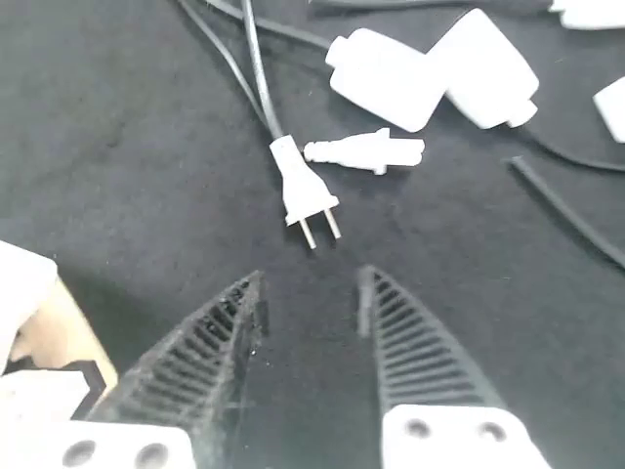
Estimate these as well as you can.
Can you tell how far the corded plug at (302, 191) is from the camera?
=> About 20.1 cm.
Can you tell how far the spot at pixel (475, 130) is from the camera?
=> About 22.4 cm.
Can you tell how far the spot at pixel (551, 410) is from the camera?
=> About 20.3 cm.
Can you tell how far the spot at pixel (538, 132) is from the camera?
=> About 22.6 cm.
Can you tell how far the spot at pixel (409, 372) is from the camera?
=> About 9.1 cm.
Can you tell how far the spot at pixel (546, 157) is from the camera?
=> About 22.4 cm.
